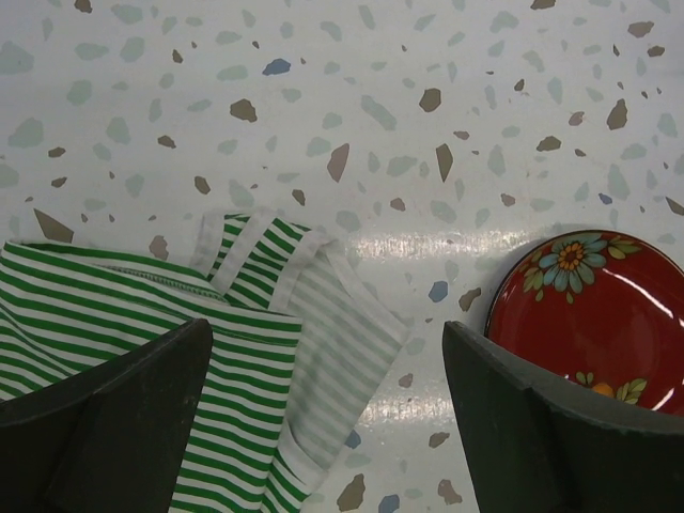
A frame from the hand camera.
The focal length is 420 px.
> To move the striped cloth at [79, 307] farther from the middle of the picture, which way would it have to go, right or left?
Left
> If you covered the half of the photo that does show the part of the glazed red plate at [590, 307], which half would stay visible, right or left?
Left
> If only the right half of the picture were blacked out, would the glazed red plate at [590, 307] be mostly blacked out too?
Yes
